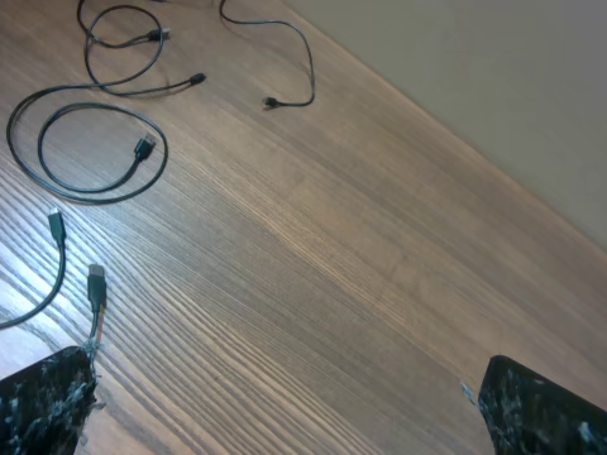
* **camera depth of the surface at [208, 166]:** 49.0 cm
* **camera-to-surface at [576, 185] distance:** 66.6 cm
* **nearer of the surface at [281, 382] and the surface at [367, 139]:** The surface at [281, 382]
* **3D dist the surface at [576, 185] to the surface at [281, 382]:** 57.3 cm
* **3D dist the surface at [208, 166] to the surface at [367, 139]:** 25.1 cm
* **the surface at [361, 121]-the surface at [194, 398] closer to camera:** The surface at [194, 398]
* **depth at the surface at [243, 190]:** 49.4 cm
